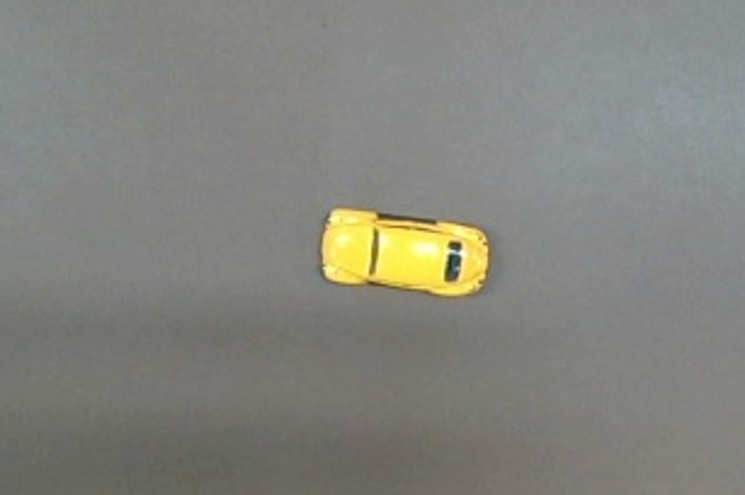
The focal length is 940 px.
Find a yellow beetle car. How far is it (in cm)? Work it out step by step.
Pixel: (438, 258)
Edge pixels: (321, 243), (487, 263)
Size in the image = √((487 - 321)² + (263 - 243)²) = 167 px
True size ≈ 10.6 cm
Distance = focal length · true size / size in the image = 940 · 10.6 / 167 = 59.7 cm
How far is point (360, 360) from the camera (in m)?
0.627
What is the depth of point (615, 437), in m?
0.626
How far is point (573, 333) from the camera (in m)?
0.619
